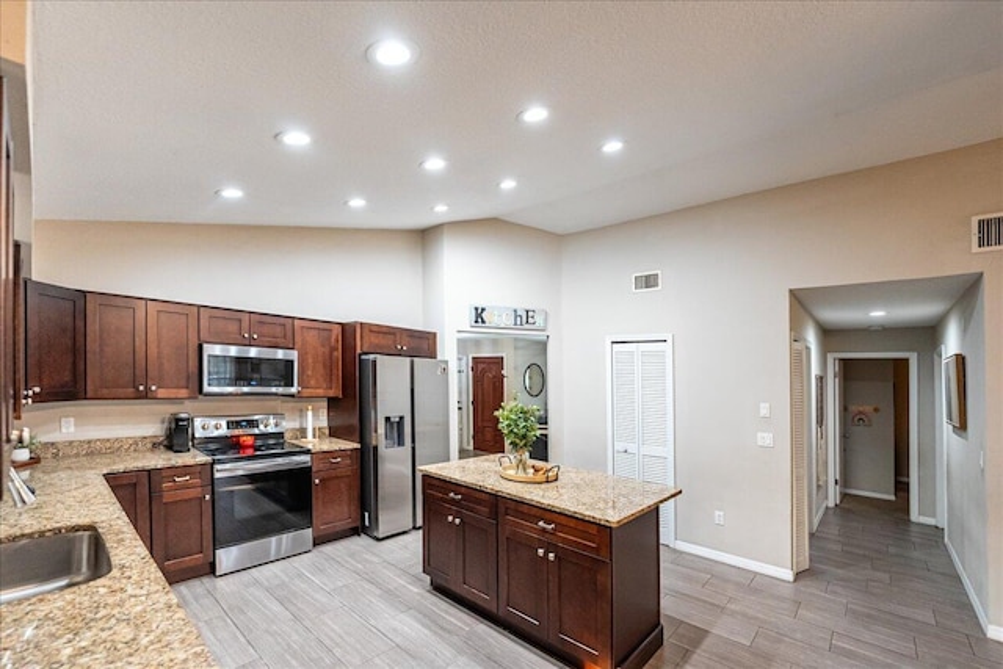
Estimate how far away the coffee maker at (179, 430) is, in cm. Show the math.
Endpoints: (179, 412), (179, 453)
Actual size ≈ 32.1 cm
Apparent size = 453 - 412 = 41 px
Focal length ≈ 500 px
Distance = focal length * actual size / apparent size = 500 * 32.1 / 41 = 391.5 cm
